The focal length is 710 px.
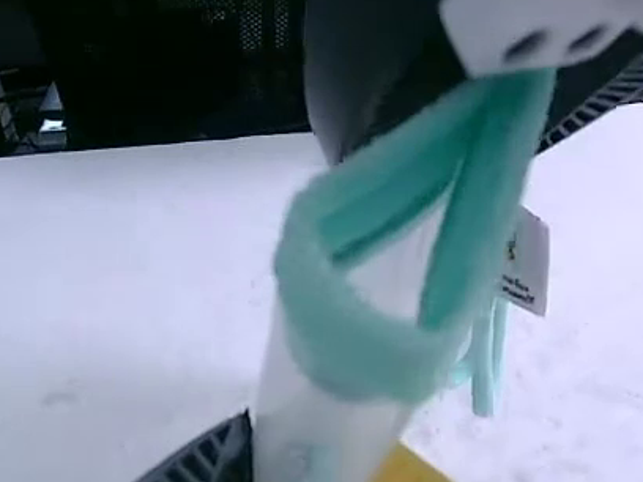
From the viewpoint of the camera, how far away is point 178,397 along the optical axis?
32.8 cm

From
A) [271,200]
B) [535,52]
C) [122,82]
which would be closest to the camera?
[535,52]

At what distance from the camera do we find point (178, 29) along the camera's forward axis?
1.888ft

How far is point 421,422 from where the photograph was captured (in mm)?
322

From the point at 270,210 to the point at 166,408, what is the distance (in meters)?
0.168

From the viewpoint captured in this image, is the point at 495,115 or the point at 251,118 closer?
the point at 495,115

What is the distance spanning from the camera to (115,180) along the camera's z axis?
0.472 metres

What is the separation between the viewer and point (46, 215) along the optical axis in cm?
43.8

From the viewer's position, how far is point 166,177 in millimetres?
478

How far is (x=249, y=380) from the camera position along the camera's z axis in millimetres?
339

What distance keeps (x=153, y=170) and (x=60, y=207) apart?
6.8 cm

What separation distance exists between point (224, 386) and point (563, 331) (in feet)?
0.592

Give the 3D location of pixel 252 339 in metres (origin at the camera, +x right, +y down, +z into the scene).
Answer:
(-0.035, 0.051, 0.362)

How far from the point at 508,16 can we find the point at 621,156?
498 millimetres

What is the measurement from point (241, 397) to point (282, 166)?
0.688 ft

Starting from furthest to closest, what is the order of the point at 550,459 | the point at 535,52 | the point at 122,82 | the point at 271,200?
the point at 122,82, the point at 271,200, the point at 550,459, the point at 535,52

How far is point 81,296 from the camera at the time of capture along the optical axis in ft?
1.251

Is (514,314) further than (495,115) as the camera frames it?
Yes

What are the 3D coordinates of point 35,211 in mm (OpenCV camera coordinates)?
(-177, -18, 441)

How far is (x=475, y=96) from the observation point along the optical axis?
0.087m

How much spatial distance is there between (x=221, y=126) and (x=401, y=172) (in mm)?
574

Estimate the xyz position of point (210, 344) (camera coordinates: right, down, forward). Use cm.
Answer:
(-5.7, 5.2, 35.8)
